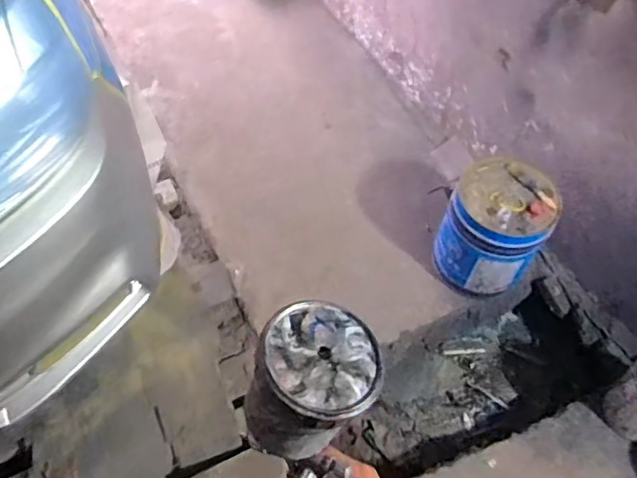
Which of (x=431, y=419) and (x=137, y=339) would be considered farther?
(x=431, y=419)

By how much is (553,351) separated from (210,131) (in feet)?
4.83

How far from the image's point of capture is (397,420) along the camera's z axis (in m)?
1.78

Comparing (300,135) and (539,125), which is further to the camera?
(300,135)

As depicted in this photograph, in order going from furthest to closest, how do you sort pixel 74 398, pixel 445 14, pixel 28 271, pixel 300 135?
pixel 300 135 → pixel 445 14 → pixel 74 398 → pixel 28 271

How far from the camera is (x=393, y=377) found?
5.968ft

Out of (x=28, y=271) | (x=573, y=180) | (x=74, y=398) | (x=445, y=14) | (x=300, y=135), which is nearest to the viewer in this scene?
(x=28, y=271)

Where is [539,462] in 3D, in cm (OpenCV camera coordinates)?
(57.6, 58.3, 149.4)

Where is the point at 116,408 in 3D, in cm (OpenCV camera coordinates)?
(-55.4, 46.4, 148.9)

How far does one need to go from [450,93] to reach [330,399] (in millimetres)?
1833

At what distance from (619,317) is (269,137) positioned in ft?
4.37

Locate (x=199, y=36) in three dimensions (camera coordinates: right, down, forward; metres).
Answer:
(-0.535, -0.904, 2.442)

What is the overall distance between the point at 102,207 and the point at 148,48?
62.74 inches

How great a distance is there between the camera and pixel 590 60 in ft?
4.79

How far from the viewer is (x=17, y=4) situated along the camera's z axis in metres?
0.74

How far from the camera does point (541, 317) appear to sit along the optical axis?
192.6 centimetres

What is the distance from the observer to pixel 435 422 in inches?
70.84

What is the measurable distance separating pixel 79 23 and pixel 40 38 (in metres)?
0.14

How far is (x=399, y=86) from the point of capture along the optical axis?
236.5 centimetres

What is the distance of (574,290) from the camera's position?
6.018 feet

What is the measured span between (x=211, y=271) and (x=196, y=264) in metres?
0.05

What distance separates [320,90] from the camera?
2313mm

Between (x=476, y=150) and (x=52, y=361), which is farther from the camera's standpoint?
(x=476, y=150)
